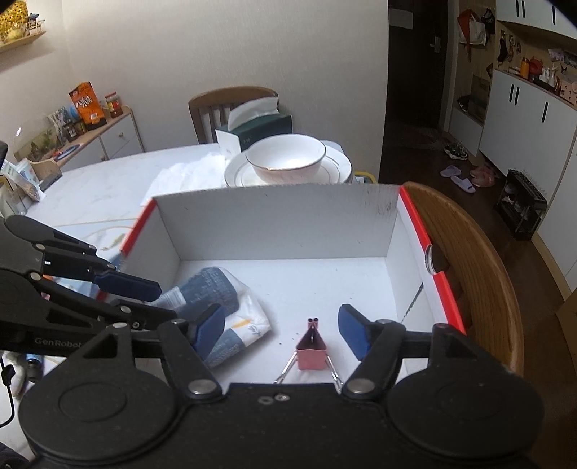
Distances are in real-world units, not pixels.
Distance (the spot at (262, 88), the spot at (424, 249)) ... 1.087 m.
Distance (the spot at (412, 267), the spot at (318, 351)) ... 0.117 m.
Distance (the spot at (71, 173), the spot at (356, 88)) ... 1.231 m.
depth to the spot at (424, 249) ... 0.201 m.
